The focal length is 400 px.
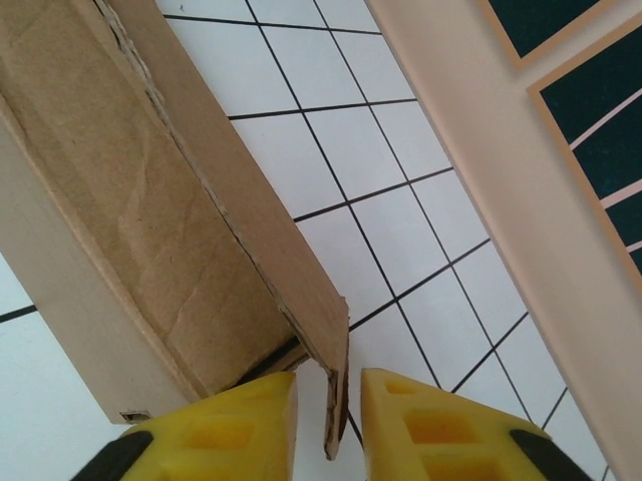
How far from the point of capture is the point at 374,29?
1.663 feet

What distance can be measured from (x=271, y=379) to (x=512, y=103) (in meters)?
0.489

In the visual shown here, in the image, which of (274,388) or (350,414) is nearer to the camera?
(274,388)

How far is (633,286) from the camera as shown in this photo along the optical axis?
0.431 metres

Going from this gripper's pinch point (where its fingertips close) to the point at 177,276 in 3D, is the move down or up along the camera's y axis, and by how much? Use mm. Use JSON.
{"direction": "up", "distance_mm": 26}

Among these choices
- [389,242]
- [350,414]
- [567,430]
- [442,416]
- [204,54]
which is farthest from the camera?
[567,430]

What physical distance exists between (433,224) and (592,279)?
203 mm

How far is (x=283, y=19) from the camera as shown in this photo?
41.2 cm

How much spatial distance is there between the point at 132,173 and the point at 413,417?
0.293ft

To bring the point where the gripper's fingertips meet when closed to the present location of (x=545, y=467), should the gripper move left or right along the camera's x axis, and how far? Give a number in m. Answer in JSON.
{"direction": "right", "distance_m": 0.029}

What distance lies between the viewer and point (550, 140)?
0.448 meters

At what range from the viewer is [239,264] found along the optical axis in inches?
4.41

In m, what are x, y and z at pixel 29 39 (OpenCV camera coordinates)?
(-0.075, -0.053, 0.102)

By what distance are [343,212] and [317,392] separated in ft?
0.518

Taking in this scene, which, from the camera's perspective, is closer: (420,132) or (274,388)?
(274,388)

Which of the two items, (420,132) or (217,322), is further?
(420,132)

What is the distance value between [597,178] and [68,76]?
490 mm

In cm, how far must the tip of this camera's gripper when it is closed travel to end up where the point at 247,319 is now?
3.0

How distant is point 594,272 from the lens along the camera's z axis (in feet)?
1.486

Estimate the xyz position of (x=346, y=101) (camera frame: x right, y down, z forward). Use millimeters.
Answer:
(28, -153, 423)

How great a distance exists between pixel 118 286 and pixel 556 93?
48.9 centimetres

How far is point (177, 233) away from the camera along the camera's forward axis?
0.105 metres

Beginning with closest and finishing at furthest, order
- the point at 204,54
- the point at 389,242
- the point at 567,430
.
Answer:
the point at 204,54
the point at 389,242
the point at 567,430

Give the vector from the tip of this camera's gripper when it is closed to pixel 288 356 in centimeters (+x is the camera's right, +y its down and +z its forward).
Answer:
(-1.1, -0.3, 1.9)

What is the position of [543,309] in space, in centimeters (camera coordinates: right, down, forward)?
(28.4, 8.2, 50.3)

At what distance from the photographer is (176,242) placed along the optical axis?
0.104m

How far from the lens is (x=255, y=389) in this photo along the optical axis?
80 millimetres
